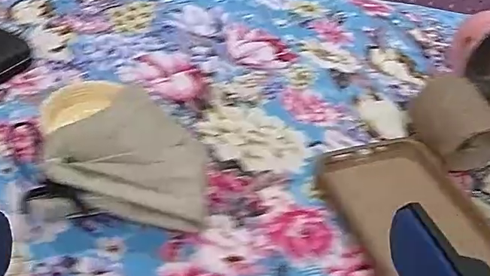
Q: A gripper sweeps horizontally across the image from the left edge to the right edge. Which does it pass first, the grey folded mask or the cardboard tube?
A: the grey folded mask
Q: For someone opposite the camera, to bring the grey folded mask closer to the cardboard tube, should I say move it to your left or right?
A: left
